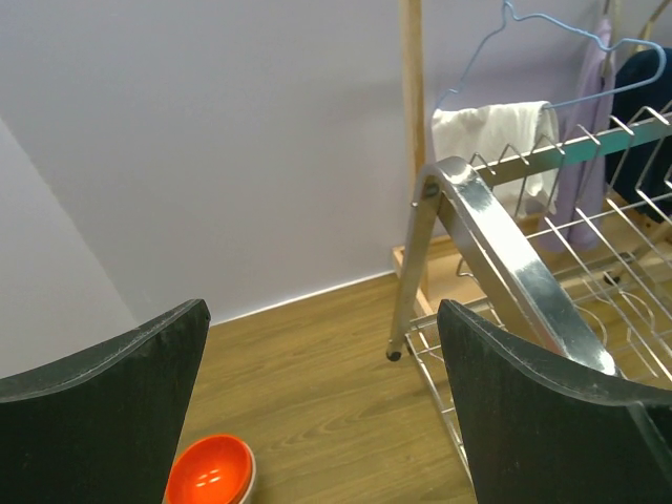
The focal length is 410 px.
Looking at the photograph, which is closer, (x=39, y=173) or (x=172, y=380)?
(x=172, y=380)

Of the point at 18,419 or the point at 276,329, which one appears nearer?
the point at 18,419

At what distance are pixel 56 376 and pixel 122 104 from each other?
65.1 centimetres

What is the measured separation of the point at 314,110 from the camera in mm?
697

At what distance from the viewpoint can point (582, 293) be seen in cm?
75.4

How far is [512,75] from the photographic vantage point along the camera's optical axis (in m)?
0.749

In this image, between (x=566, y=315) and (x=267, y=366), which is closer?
(x=566, y=315)

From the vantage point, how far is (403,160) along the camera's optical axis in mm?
789

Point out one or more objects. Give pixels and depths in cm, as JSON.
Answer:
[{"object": "orange bowl", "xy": [209, 473], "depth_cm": 56.2}]

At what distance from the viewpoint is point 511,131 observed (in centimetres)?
59.5

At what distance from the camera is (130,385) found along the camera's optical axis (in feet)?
0.314

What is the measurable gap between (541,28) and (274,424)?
81.7 centimetres

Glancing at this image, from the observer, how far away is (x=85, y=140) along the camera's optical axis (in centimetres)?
62.9

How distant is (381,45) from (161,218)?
1.574 feet

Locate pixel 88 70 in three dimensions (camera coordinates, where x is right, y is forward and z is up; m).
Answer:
(-0.356, 0.579, 0.265)

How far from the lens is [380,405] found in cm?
65.9

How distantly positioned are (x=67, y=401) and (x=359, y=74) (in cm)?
69.7

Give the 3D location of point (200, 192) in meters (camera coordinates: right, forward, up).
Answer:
(-0.245, 0.723, 0.114)
